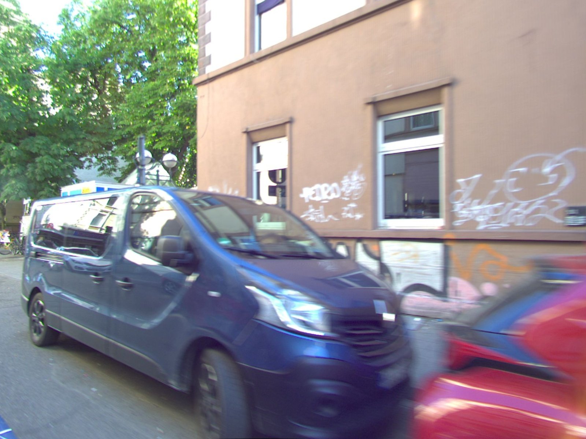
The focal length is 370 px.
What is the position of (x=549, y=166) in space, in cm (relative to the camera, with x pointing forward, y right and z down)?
(494, 325, -66)

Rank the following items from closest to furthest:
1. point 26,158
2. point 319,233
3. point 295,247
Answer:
point 295,247, point 319,233, point 26,158

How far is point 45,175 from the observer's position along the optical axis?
1460 cm

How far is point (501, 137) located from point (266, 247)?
158 inches

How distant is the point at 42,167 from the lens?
14.4m

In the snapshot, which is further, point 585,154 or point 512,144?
point 512,144

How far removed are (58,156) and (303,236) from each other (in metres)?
17.1

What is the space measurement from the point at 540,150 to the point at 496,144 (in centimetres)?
52

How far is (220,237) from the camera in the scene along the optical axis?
8.70ft

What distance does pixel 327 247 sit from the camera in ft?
12.5

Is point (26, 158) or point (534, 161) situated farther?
point (26, 158)

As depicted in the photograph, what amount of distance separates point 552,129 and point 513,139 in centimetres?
43

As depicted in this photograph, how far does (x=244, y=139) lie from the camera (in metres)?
8.09

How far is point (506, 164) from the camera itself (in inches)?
205

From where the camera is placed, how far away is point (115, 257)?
4899 millimetres

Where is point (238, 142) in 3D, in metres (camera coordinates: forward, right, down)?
(8.21, -1.23, -1.69)

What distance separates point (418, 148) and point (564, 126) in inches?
72.0

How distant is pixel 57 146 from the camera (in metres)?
15.1

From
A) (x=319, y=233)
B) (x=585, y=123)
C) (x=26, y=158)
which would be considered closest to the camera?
(x=319, y=233)

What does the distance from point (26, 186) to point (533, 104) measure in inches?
672

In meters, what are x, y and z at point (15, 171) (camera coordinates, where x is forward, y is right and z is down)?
(13.94, -11.21, -1.87)

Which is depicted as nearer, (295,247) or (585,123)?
(295,247)

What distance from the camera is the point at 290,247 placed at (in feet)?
10.2
